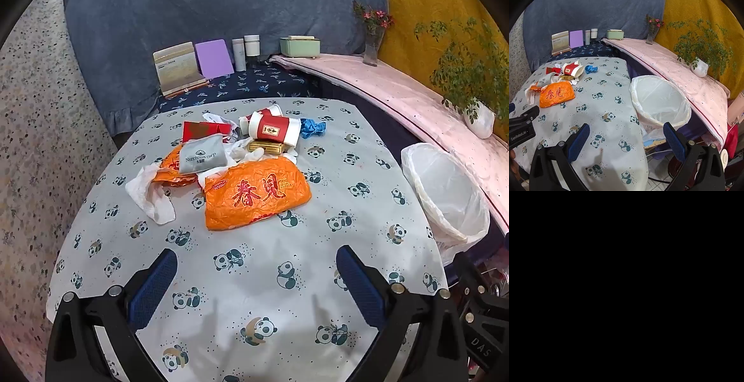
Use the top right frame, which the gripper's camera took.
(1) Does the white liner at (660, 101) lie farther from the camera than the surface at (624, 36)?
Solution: no
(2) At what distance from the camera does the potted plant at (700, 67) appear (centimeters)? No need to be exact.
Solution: 50 cm
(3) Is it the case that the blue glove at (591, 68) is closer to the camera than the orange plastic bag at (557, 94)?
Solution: no
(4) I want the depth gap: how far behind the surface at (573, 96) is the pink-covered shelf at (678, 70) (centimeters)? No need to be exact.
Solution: 24 cm
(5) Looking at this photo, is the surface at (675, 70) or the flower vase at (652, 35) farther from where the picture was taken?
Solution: the flower vase at (652, 35)
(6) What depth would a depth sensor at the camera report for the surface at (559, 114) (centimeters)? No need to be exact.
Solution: 22 cm
